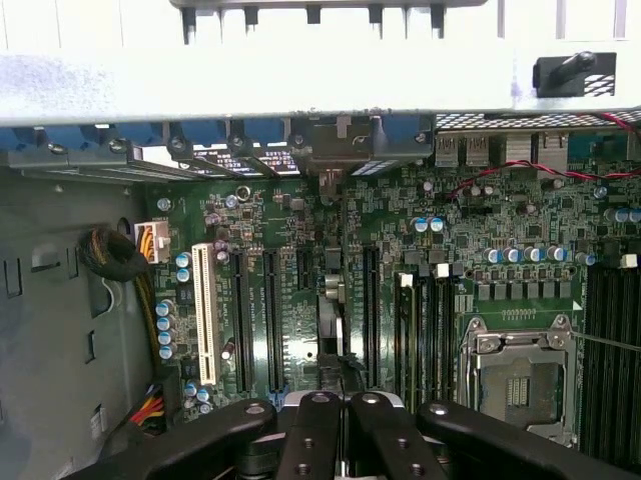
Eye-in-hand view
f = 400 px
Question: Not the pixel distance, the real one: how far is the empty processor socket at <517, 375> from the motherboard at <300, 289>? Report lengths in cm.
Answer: Looks like 15.1 cm.

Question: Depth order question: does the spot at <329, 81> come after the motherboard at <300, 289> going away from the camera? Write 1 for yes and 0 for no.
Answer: 0

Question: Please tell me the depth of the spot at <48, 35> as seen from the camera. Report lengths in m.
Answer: Somewhere near 0.247 m.

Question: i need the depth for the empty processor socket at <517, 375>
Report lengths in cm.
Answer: I'd say 25.3 cm.

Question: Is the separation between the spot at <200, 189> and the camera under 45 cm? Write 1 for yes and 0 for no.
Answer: 1

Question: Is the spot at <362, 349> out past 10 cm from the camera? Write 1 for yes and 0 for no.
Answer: 1

